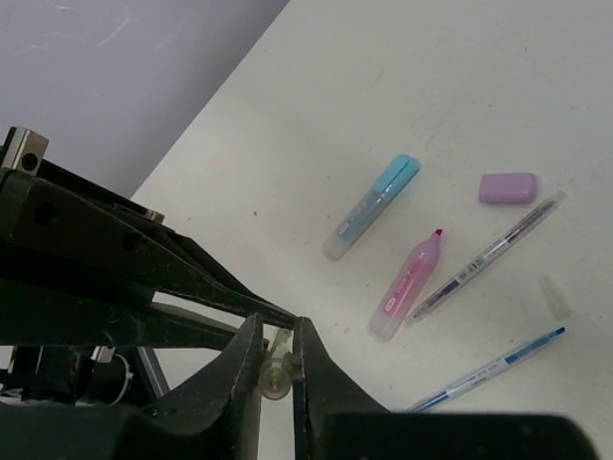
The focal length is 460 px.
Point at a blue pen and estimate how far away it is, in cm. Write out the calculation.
Position in the image: (402, 170)
Edges: (326, 254), (412, 158)
Size in the image = √((412 - 326)² + (254 - 158)²) = 129 px
Actual size ≈ 12.2 cm
Depth = focal length · actual size / size in the image = 460 · 12.2 / 129 = 43.5 cm
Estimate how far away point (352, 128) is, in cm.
49.6
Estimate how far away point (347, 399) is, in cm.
8.2
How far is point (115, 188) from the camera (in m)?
0.751
